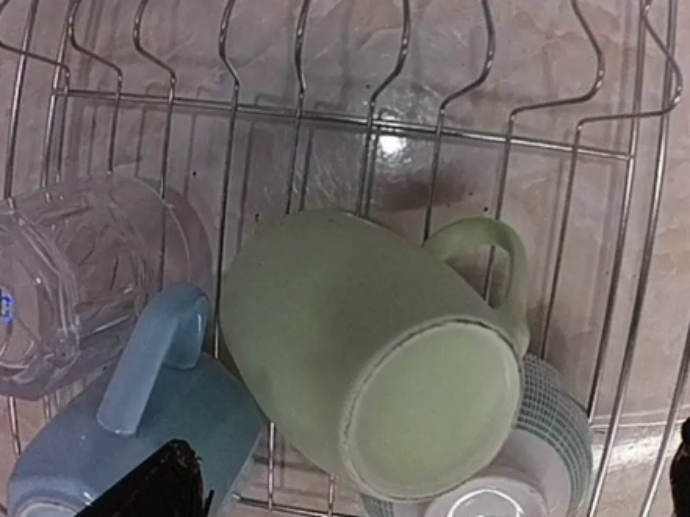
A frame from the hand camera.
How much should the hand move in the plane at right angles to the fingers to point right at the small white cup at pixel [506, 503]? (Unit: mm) Right by 27mm, down by 93mm
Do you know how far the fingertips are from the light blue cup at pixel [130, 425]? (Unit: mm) 117mm
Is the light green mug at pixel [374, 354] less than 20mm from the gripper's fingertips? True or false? False
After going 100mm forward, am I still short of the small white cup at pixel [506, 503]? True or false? False
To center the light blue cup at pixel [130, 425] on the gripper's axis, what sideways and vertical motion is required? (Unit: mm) Left by 98mm, down by 46mm
